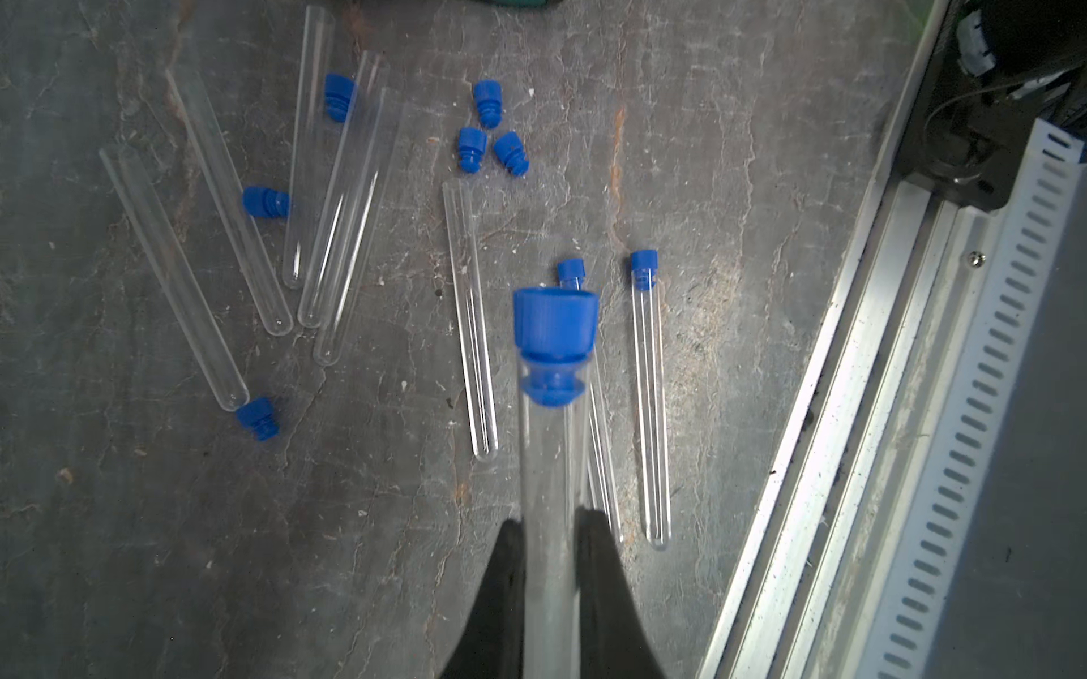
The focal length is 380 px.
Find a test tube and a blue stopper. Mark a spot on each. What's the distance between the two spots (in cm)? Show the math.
Test tube: at (122, 163), depth: about 21.6 cm
Blue stopper: at (488, 90), depth: about 22.0 cm
Difference in the image plane: about 21.2 cm
Depth difference = 22.0 - 21.6 = 0.4 cm
Straight-line distance = sqrt(difference in the image plane^2 + depth difference^2) = sqrt(21.2^2 + 0.4^2) = 21.2 cm
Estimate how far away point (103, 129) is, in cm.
21.6
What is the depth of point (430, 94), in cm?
22.7
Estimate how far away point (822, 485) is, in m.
0.229
